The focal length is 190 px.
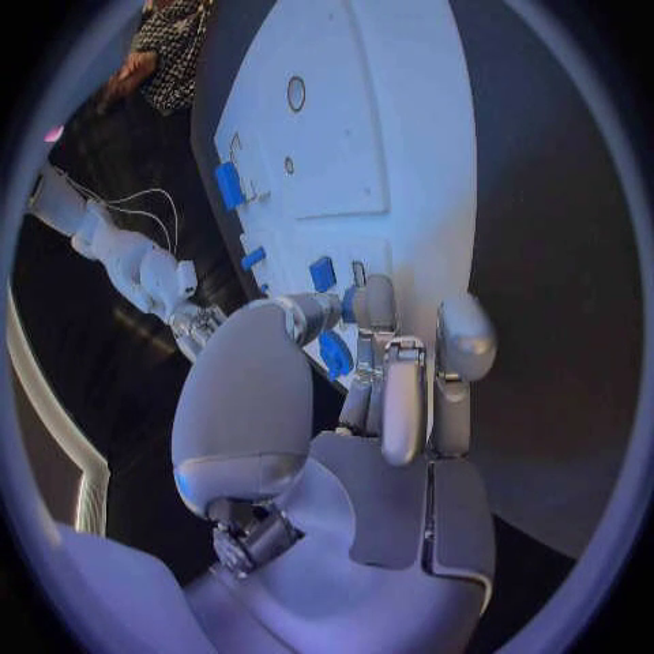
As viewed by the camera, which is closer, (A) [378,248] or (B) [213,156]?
(A) [378,248]

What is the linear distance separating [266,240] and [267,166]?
104 mm

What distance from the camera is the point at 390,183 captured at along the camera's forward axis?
9.7 centimetres

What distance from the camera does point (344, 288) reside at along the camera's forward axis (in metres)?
0.170

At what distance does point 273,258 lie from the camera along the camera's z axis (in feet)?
0.888

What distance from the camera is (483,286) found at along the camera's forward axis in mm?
85

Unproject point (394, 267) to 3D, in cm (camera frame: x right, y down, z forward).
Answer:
(4.6, -3.3, 12.5)

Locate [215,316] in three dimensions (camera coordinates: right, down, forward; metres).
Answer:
(-0.232, -0.014, 0.330)

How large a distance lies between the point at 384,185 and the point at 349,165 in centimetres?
2.6

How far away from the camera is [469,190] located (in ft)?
0.223

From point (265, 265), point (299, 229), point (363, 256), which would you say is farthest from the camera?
point (265, 265)

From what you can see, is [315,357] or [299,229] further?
[315,357]

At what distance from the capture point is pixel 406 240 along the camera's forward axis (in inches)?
4.27

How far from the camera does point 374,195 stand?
102 millimetres

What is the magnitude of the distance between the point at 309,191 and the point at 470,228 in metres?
0.123

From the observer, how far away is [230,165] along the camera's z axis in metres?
0.226

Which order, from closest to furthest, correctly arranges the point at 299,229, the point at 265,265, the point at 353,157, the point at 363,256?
1. the point at 353,157
2. the point at 363,256
3. the point at 299,229
4. the point at 265,265

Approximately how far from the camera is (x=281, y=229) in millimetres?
216

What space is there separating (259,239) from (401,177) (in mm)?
256

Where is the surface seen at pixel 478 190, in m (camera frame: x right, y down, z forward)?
(0.074, -0.054, 0.065)

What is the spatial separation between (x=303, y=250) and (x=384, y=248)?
0.108m

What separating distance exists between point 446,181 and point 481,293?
0.183 feet
